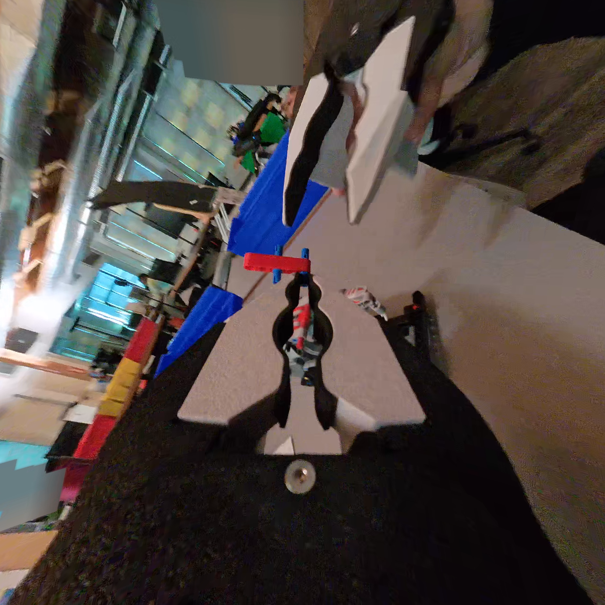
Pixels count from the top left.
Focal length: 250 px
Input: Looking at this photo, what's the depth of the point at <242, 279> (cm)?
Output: 74.7 centimeters
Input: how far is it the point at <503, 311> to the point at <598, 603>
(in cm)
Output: 14.0 centimeters
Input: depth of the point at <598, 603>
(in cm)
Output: 10.4 centimeters
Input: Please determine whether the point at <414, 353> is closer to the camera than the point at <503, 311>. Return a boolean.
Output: true
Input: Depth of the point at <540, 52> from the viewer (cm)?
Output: 113.3 centimeters
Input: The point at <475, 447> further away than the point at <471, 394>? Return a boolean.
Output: false
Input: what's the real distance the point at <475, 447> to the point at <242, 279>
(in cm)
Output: 72.9 centimeters
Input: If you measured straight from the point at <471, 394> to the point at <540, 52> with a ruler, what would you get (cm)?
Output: 179.5 centimeters
